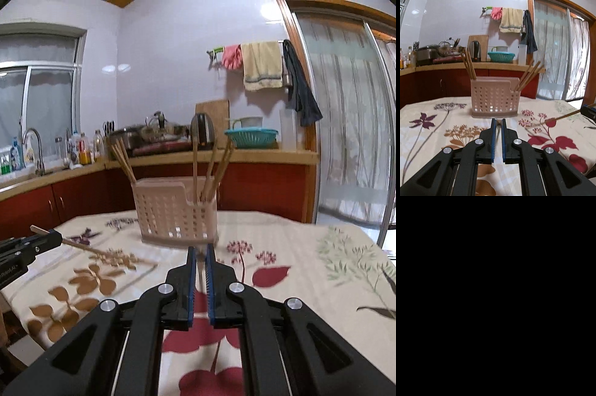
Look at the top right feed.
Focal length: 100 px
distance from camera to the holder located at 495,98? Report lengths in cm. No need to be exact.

36 cm.

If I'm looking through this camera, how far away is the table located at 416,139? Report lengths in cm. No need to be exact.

22 cm.

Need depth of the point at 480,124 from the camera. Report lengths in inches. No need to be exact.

14 in.

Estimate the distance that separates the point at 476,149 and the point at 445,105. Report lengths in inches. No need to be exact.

18 in.

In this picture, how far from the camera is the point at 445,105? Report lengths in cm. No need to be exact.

46 cm.

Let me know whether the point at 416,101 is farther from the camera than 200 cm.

No.

